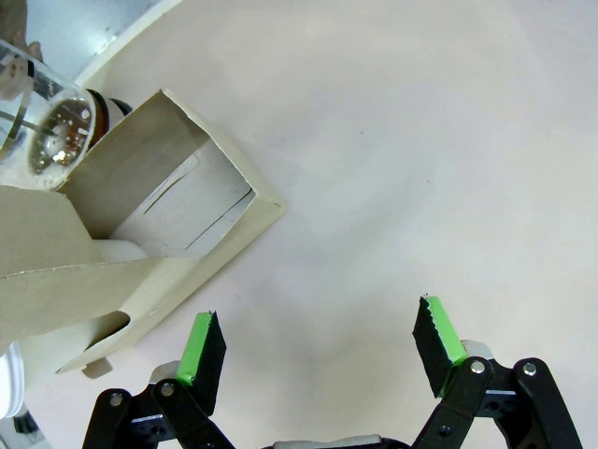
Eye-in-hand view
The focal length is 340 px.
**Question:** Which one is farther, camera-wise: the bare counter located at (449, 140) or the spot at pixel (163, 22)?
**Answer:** The spot at pixel (163, 22).

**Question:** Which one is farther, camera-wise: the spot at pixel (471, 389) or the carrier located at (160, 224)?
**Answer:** The carrier located at (160, 224).

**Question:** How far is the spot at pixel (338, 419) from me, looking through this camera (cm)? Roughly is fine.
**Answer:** About 23 centimetres.

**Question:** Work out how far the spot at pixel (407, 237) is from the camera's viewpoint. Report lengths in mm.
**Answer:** About 230 millimetres.

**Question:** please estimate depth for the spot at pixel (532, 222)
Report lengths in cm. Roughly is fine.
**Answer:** About 22 centimetres.

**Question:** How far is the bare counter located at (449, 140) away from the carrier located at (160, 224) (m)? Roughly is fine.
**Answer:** About 0.23 metres.

